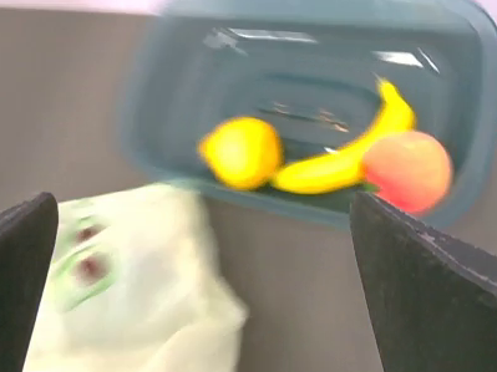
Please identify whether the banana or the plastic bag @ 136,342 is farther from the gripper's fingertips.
the banana
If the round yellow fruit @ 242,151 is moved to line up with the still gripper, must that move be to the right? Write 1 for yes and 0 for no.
0
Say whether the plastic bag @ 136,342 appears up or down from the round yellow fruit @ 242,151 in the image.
down
